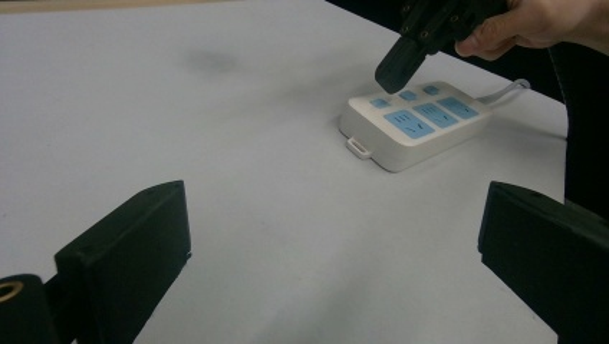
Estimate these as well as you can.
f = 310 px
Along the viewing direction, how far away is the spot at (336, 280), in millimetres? 170
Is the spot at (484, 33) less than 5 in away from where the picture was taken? No
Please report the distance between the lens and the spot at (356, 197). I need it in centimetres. 22.3
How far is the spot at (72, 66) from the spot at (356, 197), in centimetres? 26.0
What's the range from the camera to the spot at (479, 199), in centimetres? 25.3
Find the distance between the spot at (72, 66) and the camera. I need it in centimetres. 26.2
